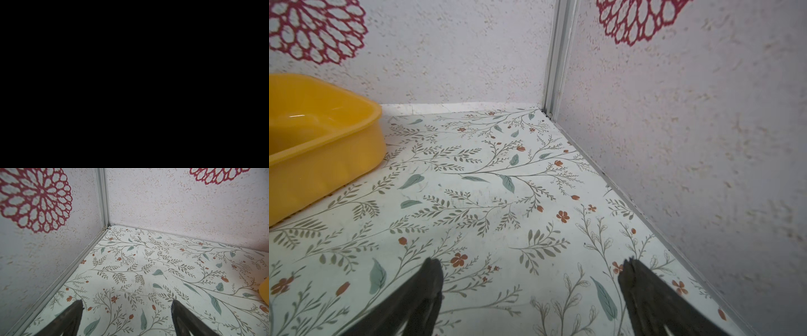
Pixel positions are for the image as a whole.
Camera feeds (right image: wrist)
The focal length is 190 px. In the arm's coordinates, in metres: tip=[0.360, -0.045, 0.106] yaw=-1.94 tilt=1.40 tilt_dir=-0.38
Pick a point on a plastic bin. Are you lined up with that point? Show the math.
Plastic bin: at (327, 140)
Going straight down, the gripper lands at: (525, 333)
Error right in the picture ≈ -0.207 m
Error up in the picture ≈ 0.118 m
Picture right, in the arm's axes = (cos(yaw), sin(yaw)) = (cos(-1.94), sin(-1.94)) = (-0.361, -0.933)
Picture up, in the arm's axes = (-sin(yaw), cos(yaw)) = (0.933, -0.361)
Move = error right × picture right + error up × picture up = -0.207 × (-0.361, -0.933) + 0.118 × (0.933, -0.361) = (0.185, 0.151) m
Target = tip + move = (0.360, -0.045) + (0.185, 0.151) = (0.545, 0.106) m
Length of the move = √(0.185² + 0.151²) = 0.239 m
Lined up (within 0.02 m)? 0.239 ≥ 0.02, so no
